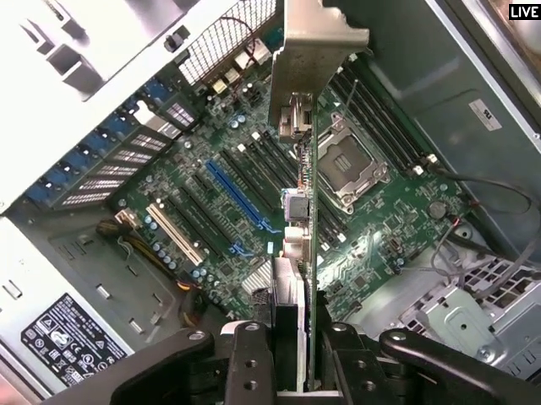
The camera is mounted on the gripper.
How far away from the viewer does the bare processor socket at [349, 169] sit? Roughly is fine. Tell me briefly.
Estimated at 38 cm.
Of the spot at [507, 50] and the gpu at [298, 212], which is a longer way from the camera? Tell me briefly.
Probably the spot at [507, 50].
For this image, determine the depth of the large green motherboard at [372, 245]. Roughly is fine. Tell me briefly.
39 cm, roughly.
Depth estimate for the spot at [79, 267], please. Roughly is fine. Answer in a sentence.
It's roughly 26 cm from the lens.
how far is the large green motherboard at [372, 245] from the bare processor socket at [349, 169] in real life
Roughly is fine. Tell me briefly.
Around 9 cm.
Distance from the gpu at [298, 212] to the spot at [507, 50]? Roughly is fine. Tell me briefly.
Best guess: 42 cm.
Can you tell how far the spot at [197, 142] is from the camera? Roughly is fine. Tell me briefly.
Approximately 38 cm.
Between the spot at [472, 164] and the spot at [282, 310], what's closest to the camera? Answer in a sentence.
The spot at [282, 310] sits closer.
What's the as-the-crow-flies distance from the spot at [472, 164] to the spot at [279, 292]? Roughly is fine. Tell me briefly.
Around 31 cm.
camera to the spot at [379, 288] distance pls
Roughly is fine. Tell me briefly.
Around 40 cm.
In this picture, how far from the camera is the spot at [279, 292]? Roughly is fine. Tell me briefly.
Around 13 cm.
